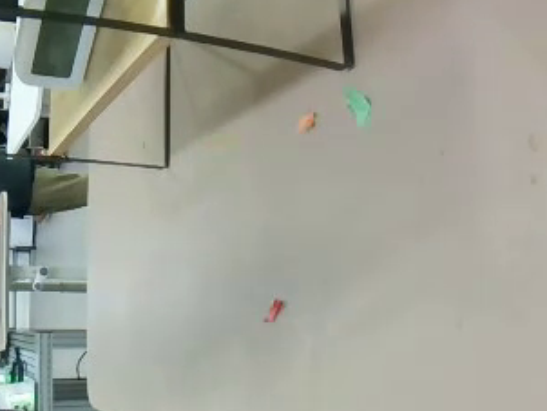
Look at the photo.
camera-to-point [205, 373] minus camera-to-point [294, 169]? No need to be exact. Tell me briefly.
Around 0.13 metres, I think.
Give the depth of point [160, 111] relative to the camera. No need to be exact. Tell me briefly.
Its depth is about 0.90 metres.
Is point [379, 33] at less than 0.23 metres from the camera?
No.
What's the camera-distance offset of point [243, 212] beyond point [446, 223]? No need to be exact. Tell me briefly.
It's 0.25 metres deeper.
Range to point [95, 384]? No need to be exact. Tell me briefly.
About 1.11 metres from the camera.
